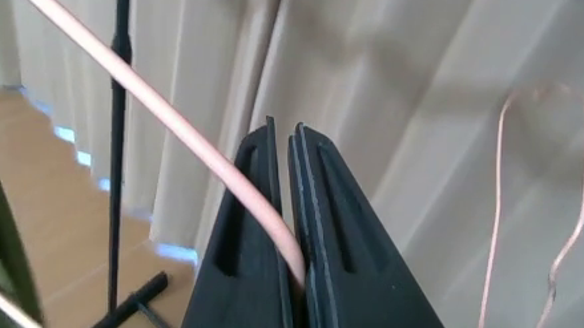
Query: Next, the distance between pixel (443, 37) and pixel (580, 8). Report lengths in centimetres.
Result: 14.2 centimetres
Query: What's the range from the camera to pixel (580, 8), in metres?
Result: 0.500 metres
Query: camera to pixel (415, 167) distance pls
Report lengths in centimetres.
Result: 72.1 centimetres
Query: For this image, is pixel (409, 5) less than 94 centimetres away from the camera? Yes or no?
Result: yes
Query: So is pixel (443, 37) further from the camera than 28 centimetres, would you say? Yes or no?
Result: yes
